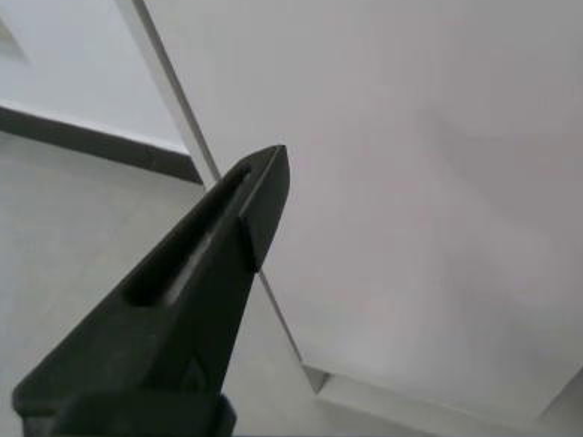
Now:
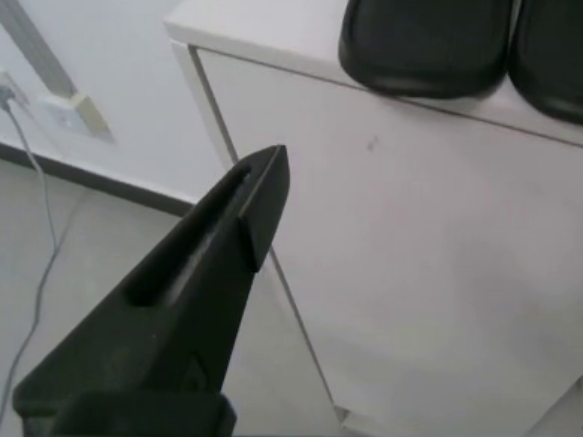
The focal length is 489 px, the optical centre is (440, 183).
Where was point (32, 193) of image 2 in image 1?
out of view
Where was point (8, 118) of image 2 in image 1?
out of view
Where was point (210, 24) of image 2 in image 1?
out of view
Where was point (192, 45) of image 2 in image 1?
out of view
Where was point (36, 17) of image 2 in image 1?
out of view
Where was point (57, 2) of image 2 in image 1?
out of view
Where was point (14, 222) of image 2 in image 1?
out of view
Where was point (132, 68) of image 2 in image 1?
out of view
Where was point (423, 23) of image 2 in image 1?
out of view
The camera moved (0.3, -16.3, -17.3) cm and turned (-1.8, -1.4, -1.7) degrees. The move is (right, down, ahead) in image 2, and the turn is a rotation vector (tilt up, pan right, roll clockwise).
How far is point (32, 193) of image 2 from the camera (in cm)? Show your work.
Match in image 1: out of view, so can't triangulate
Depth ≈ 112.3 cm
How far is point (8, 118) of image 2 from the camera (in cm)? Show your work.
Match in image 1: out of view, so can't triangulate
Depth ≈ 102.0 cm
